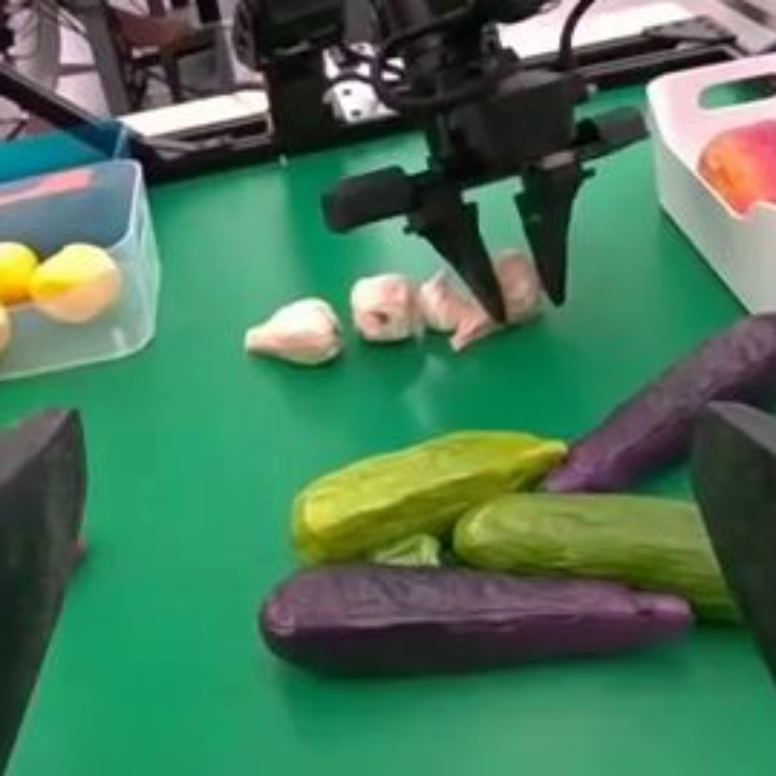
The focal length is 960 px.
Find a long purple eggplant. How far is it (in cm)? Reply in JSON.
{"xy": [362, 618], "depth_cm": 37.6}
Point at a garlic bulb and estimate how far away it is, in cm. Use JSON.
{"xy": [298, 336], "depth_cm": 58.5}
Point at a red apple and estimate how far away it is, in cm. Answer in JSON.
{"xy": [765, 162], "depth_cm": 55.0}
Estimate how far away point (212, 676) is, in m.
0.413
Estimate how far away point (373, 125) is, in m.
0.854
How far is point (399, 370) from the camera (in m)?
0.567
